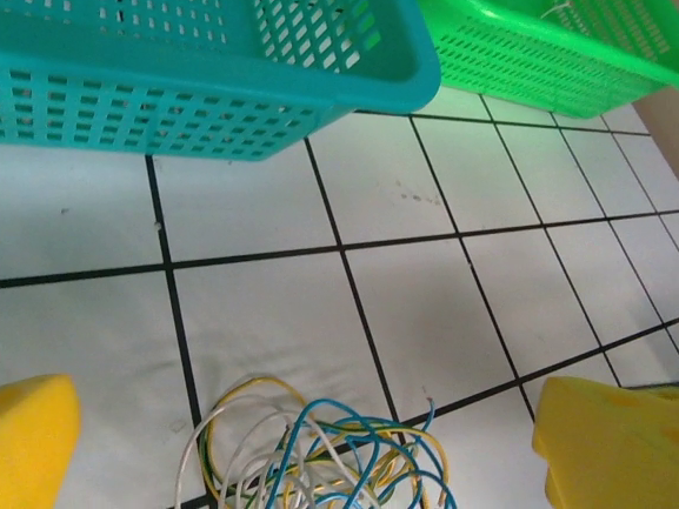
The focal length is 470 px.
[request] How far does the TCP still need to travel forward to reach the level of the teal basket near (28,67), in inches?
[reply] That'd be 2.2 in.
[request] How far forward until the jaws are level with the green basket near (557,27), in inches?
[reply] Something like 10.1 in.
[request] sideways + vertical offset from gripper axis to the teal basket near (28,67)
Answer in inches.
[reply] The sideways and vertical offset from the gripper's axis to the teal basket near (28,67) is 2.8 in to the left and 2.2 in up.
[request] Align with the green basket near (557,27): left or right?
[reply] Right, as far as I can tell.
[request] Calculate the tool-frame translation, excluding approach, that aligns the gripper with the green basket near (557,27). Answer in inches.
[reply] Go 6.4 in to the right and 2.2 in up.
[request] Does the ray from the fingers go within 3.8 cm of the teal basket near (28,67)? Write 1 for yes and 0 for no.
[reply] 0
